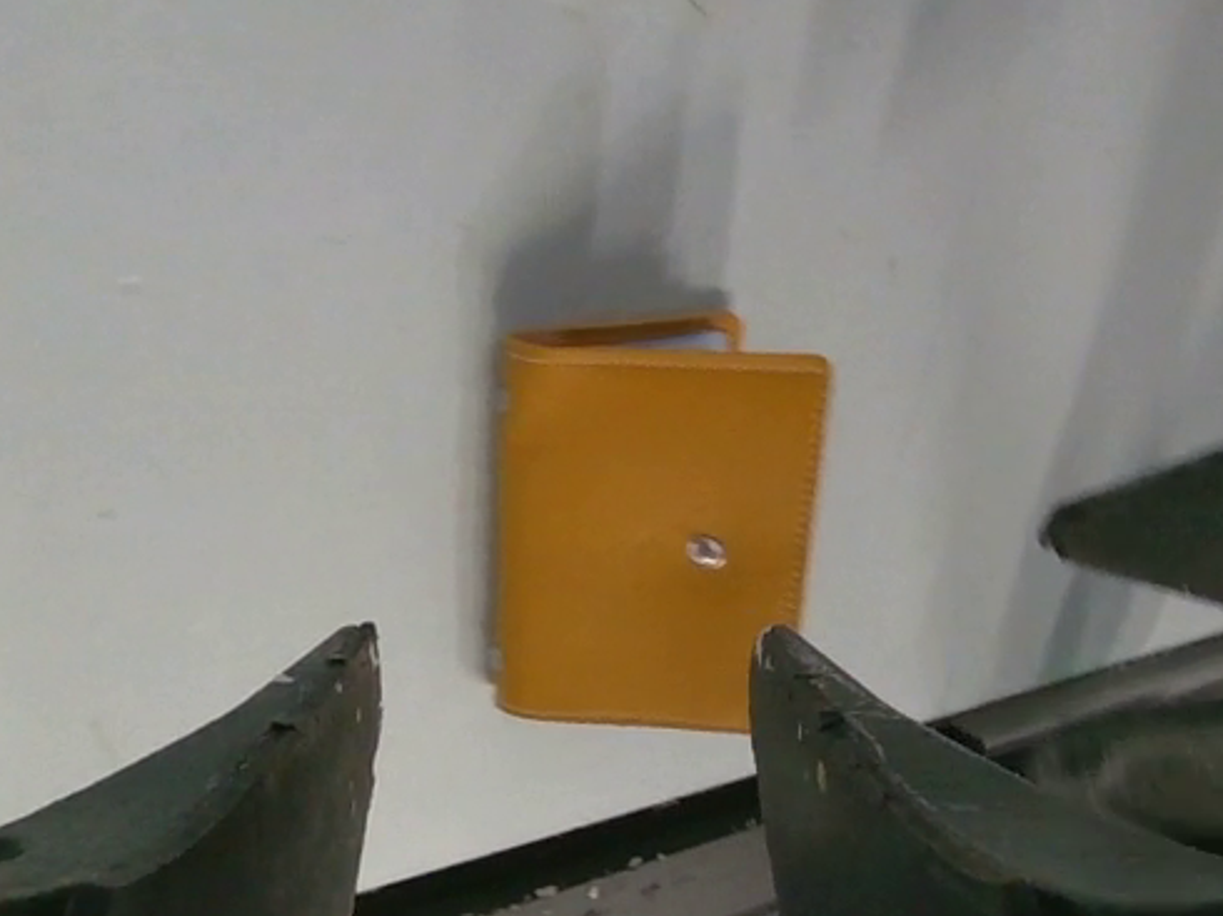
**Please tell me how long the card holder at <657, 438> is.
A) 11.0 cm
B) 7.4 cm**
A

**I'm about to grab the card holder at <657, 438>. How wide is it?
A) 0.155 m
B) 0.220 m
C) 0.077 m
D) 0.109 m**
C

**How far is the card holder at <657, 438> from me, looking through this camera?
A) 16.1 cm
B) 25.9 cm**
B

